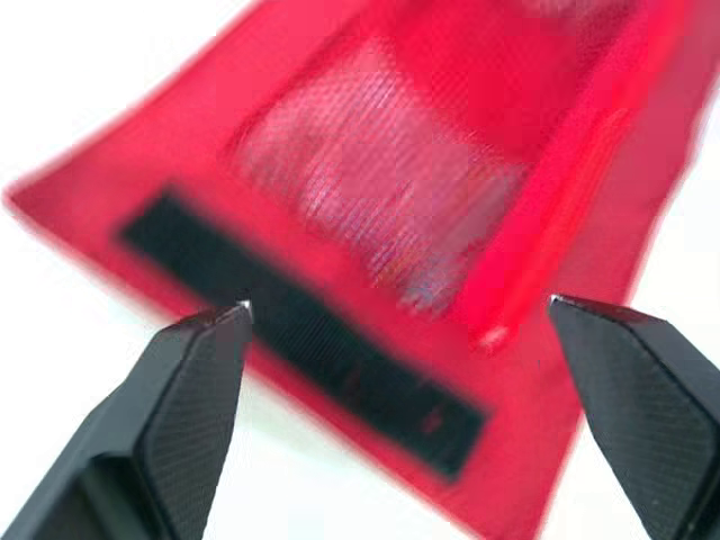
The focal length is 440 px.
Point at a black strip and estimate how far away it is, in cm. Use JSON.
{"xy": [408, 407], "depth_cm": 12.4}
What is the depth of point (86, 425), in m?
0.06
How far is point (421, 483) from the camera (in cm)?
11.7
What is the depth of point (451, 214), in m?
0.15
